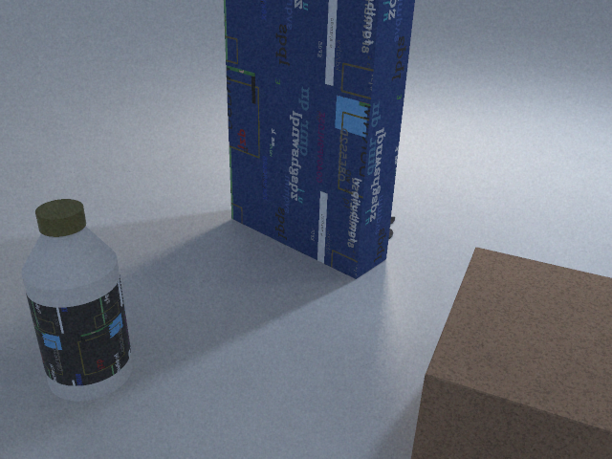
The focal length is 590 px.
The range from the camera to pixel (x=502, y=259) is forty-four centimetres.
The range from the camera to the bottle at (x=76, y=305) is thirty-nine centimetres.
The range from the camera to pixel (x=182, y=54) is one hundred forty-two centimetres.
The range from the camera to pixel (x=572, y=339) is thirty-six centimetres.
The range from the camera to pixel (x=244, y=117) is sixty-one centimetres.
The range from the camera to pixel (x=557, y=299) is forty centimetres.
